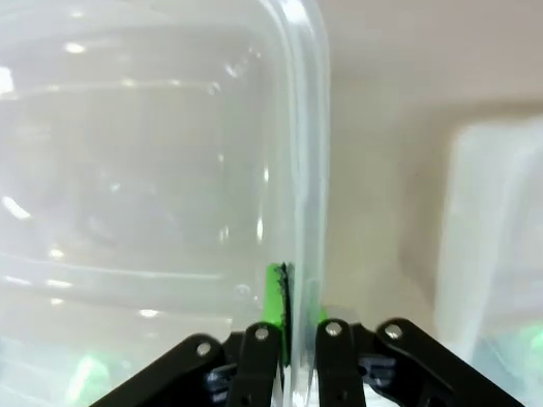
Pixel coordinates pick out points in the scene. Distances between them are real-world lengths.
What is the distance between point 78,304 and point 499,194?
343mm

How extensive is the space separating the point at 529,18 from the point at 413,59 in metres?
0.097

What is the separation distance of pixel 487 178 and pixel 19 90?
33.8 centimetres

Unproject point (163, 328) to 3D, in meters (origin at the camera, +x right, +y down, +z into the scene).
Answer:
(-0.086, 0.100, 0.281)

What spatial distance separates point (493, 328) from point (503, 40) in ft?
0.794

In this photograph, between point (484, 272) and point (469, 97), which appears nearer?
point (469, 97)

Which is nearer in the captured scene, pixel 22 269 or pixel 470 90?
pixel 470 90

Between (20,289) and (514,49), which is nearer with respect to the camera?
(514,49)

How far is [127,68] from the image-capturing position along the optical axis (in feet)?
0.686

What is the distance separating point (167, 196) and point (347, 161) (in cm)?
11.8

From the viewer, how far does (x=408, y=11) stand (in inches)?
7.82

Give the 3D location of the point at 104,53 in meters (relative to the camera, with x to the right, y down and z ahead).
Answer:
(-0.105, -0.093, 0.206)

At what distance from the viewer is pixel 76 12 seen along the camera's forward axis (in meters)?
0.197

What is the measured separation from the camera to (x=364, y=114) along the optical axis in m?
0.224

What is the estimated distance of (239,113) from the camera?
8.54 inches

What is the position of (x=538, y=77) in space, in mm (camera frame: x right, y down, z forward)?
(186, -89, 205)

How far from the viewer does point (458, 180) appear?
0.777 ft

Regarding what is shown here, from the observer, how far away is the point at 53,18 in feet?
0.651

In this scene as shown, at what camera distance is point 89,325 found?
0.285 meters

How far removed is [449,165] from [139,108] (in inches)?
8.06

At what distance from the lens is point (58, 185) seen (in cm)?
24.0
